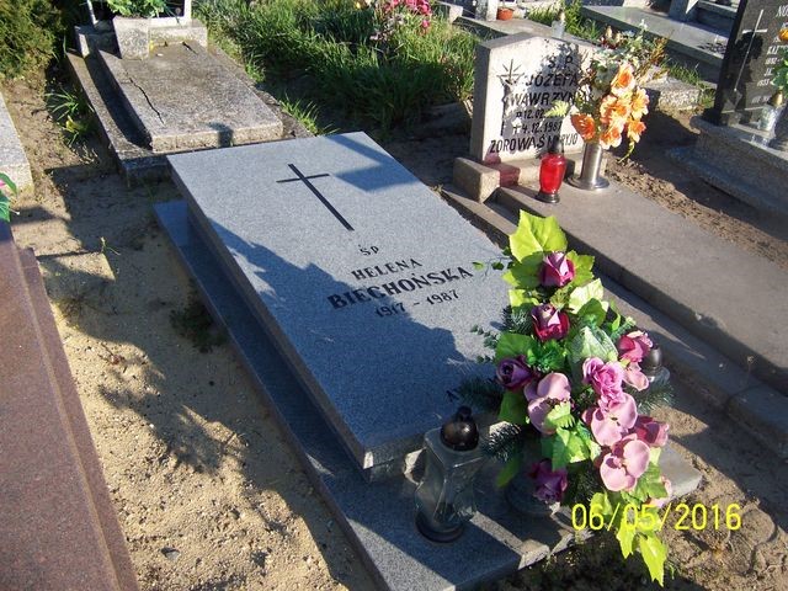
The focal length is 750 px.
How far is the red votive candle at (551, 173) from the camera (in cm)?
273.6
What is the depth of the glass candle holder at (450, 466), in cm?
161.3
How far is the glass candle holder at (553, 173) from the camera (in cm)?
273.6
